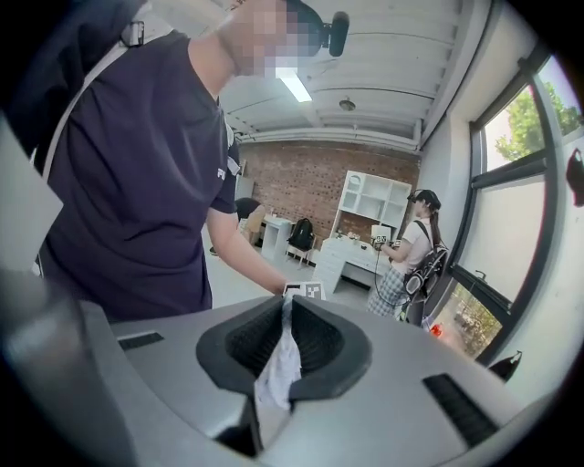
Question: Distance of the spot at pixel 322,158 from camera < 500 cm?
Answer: yes

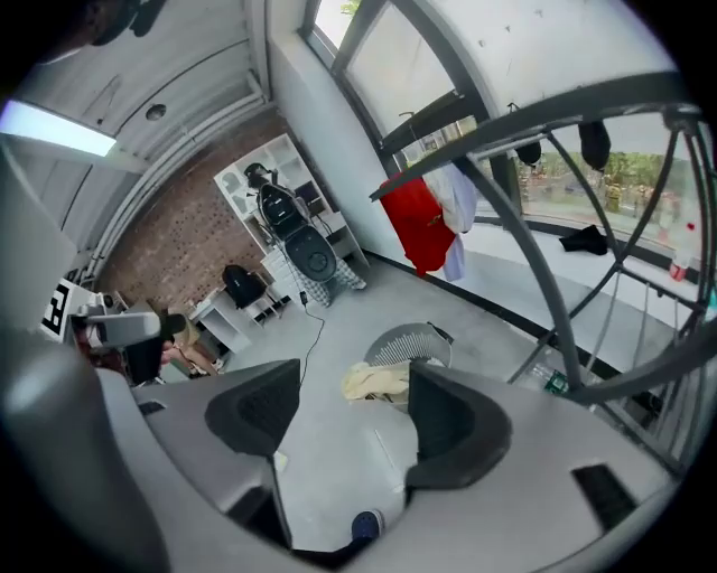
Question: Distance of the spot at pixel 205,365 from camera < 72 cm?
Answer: no

